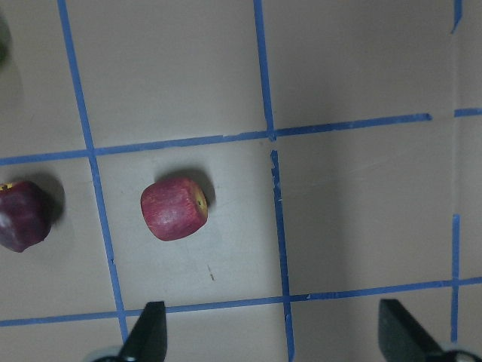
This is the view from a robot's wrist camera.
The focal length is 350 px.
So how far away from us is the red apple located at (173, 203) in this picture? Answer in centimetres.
40.8
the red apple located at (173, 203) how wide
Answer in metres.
0.076
